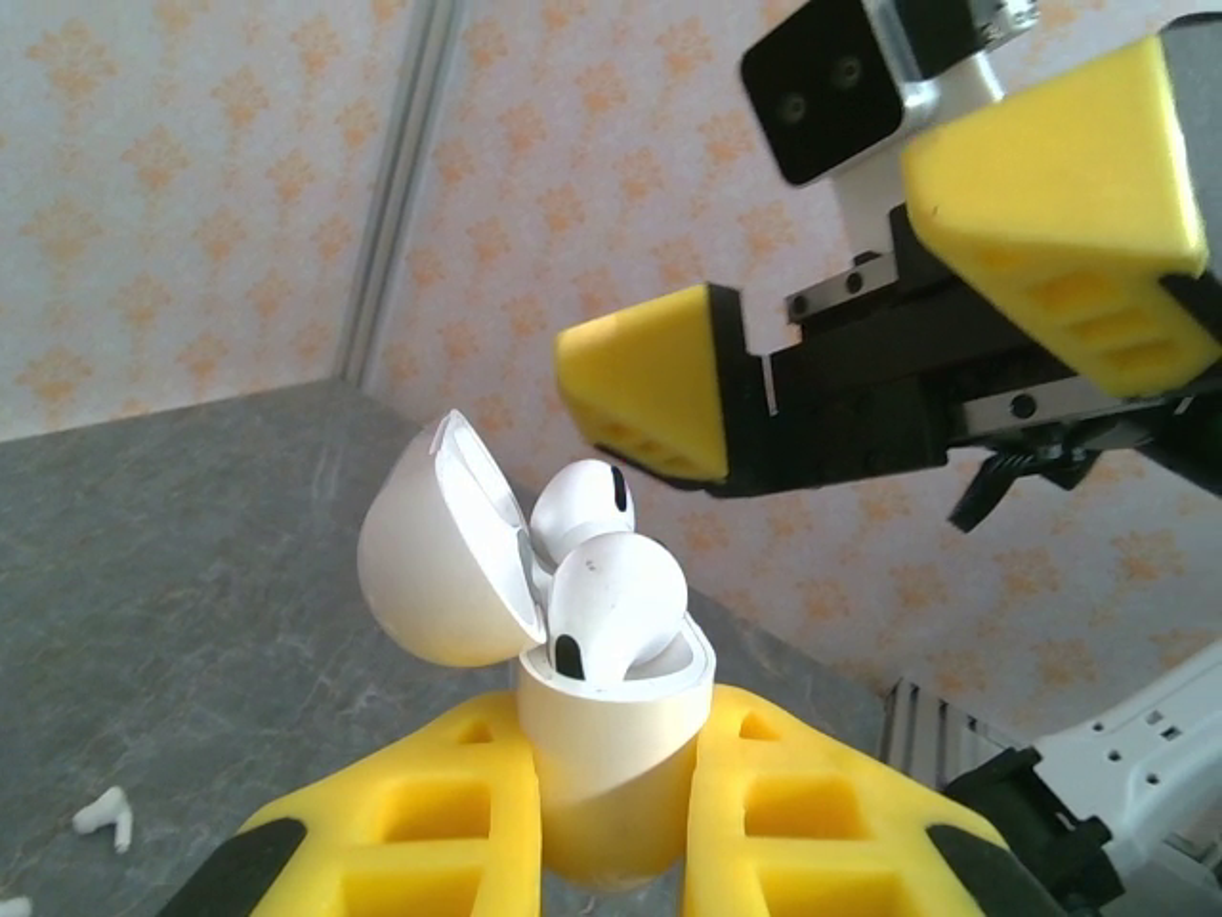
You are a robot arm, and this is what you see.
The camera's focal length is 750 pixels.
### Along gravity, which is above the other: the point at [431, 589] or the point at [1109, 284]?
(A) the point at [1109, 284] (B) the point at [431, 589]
A

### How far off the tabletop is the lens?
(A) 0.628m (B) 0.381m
B

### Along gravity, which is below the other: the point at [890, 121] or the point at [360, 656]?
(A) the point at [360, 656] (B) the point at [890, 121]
A

